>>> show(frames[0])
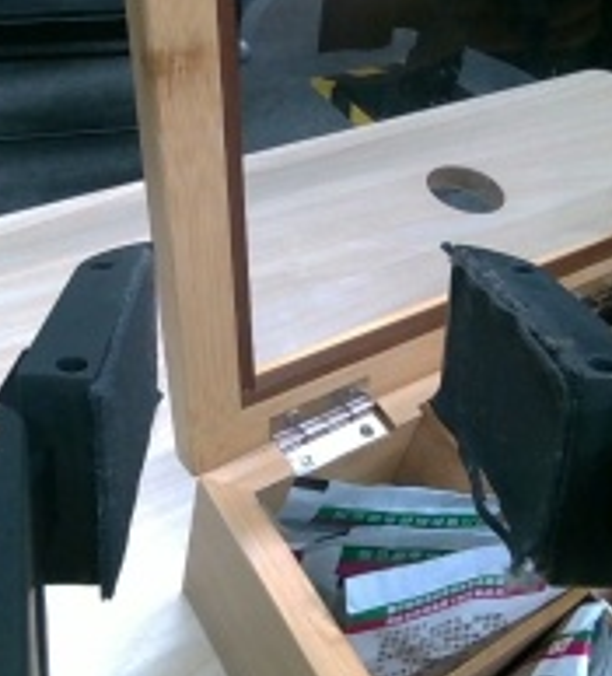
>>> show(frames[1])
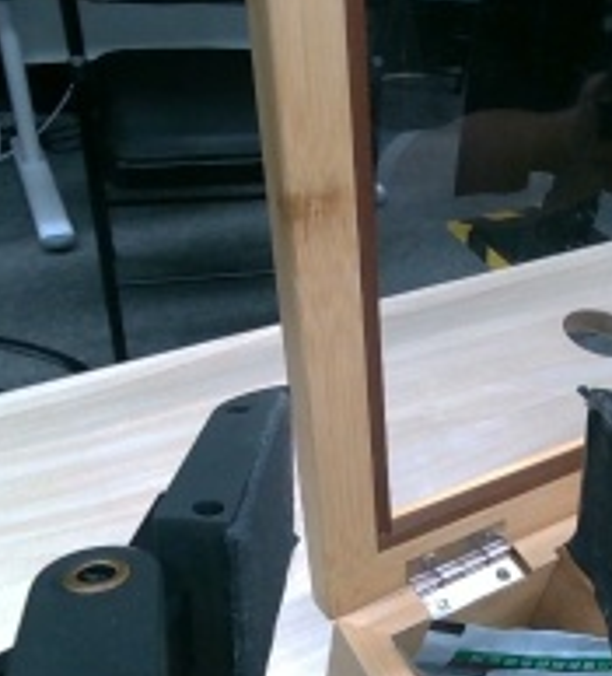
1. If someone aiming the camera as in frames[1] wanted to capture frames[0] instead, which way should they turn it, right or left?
right
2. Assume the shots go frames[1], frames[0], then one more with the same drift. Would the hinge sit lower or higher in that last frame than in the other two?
higher
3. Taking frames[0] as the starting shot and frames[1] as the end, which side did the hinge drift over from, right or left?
left
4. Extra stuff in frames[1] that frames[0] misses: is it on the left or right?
left
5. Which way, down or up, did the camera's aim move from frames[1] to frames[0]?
down
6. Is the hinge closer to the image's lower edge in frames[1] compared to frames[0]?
yes
